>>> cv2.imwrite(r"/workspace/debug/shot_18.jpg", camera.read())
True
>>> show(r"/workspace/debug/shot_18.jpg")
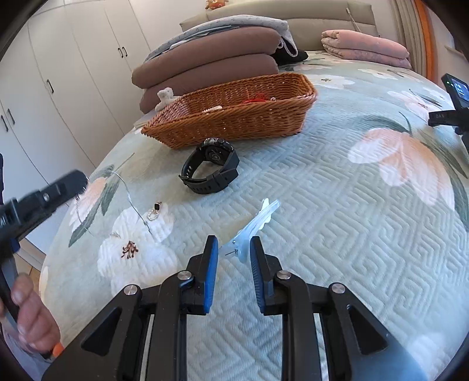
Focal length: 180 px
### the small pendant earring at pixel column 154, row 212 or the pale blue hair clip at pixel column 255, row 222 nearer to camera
The pale blue hair clip

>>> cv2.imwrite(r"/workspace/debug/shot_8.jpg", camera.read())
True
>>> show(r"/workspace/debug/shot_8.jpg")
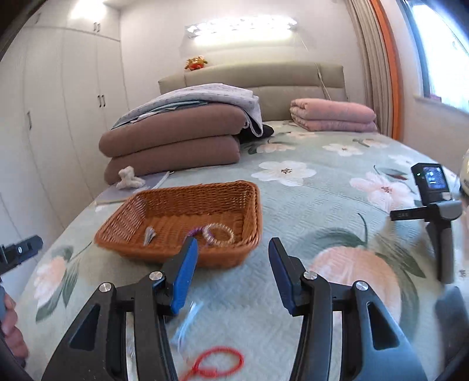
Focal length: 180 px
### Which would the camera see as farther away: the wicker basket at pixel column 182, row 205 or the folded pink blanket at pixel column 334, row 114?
The folded pink blanket

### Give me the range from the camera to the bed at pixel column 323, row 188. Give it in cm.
42.3 cm

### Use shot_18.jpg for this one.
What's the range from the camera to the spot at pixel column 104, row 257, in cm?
18.8 cm

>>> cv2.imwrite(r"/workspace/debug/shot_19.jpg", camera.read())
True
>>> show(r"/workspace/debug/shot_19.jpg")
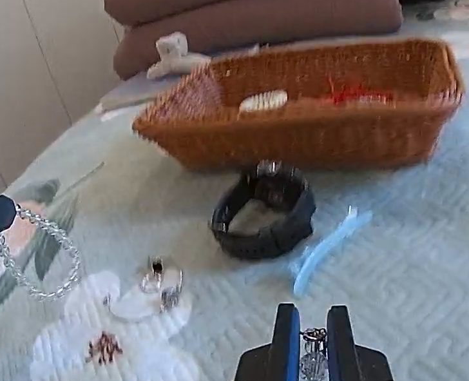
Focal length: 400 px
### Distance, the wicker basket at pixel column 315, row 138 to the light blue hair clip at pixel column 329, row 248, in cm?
9.3 cm

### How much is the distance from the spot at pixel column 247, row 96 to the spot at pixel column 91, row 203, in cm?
22.1 cm

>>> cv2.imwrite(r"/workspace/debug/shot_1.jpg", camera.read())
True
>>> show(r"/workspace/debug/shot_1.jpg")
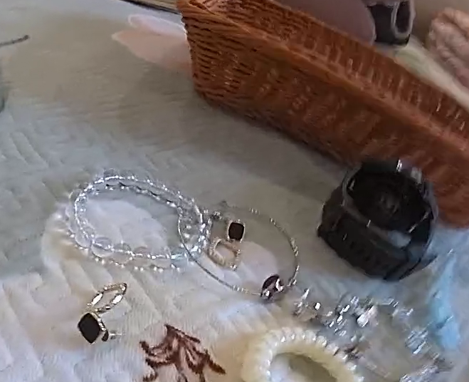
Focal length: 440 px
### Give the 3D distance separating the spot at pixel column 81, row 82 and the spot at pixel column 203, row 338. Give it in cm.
19.6 cm

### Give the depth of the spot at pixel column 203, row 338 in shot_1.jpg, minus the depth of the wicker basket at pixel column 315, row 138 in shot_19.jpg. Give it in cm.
-15.0 cm

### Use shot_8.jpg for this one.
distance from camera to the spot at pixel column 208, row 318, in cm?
18.5 cm

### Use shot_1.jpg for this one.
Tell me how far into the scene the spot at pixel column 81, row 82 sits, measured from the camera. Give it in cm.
27.1 cm

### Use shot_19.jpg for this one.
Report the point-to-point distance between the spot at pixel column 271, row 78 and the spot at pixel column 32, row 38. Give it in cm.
129.1 cm

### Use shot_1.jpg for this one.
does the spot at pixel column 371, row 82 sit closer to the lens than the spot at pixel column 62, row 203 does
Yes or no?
No

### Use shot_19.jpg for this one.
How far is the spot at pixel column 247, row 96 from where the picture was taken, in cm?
47.3 cm

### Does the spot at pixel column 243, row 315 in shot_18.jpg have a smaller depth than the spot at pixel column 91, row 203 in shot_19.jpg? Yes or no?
Yes

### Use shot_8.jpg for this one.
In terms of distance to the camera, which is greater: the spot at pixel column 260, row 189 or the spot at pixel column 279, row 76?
The spot at pixel column 279, row 76

